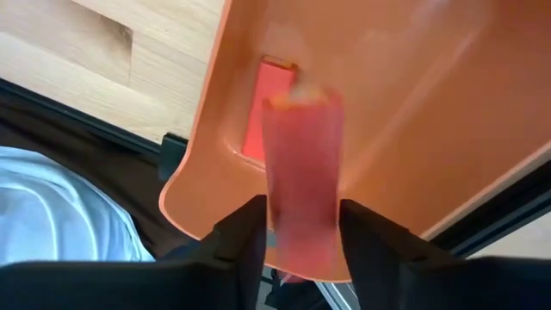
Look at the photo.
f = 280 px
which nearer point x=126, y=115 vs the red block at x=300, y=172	the red block at x=300, y=172
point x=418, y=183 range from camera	162 millimetres
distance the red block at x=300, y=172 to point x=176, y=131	170 millimetres
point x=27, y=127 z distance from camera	264 millimetres
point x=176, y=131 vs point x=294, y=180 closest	point x=294, y=180
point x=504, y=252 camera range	256 millimetres
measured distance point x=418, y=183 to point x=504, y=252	175 millimetres
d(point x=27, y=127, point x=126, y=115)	117 millimetres
